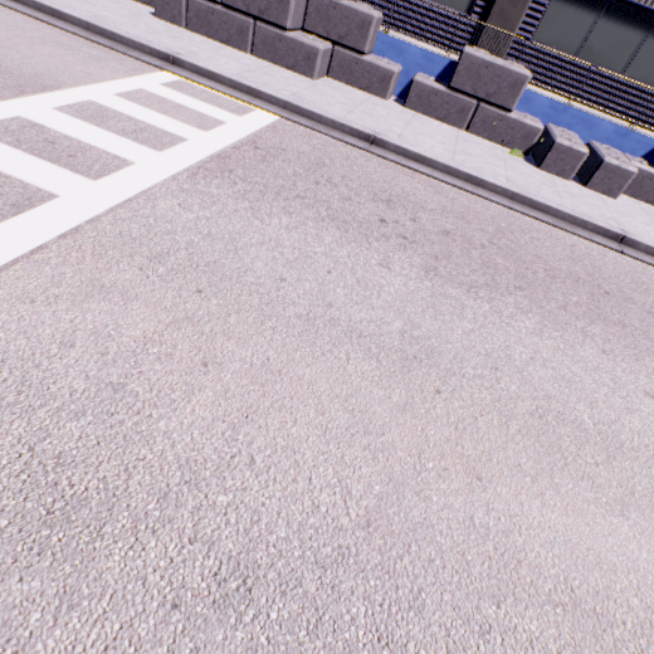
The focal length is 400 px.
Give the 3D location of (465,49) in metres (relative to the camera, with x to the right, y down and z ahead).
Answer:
(3.73, -7.42, 10.88)

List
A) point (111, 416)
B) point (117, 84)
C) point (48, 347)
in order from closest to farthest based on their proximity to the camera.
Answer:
point (111, 416) < point (48, 347) < point (117, 84)

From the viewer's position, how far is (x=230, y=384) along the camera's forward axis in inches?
139

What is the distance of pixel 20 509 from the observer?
245 centimetres

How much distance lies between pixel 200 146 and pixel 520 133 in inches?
368

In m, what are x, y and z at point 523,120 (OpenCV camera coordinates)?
(5.57, -5.84, 11.42)

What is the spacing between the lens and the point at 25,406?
2911mm

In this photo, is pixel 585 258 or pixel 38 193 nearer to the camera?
pixel 38 193

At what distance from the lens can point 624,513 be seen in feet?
11.9

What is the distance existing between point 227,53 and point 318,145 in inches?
195

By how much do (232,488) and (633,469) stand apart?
4.02 m

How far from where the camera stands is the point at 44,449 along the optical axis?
2733mm

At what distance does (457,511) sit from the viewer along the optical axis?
320cm

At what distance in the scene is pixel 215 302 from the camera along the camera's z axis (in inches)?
166

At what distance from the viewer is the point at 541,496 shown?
353cm

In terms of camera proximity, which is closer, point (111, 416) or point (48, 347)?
point (111, 416)

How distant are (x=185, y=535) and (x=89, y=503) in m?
0.64

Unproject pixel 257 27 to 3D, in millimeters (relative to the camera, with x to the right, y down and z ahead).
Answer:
(-1877, -8106, 11078)

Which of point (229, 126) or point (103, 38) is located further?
point (103, 38)

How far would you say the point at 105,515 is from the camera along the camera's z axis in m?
2.54

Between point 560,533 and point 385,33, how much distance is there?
13517 millimetres

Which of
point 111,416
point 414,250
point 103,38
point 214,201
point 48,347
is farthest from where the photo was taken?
point 103,38

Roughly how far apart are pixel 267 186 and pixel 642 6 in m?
12.8
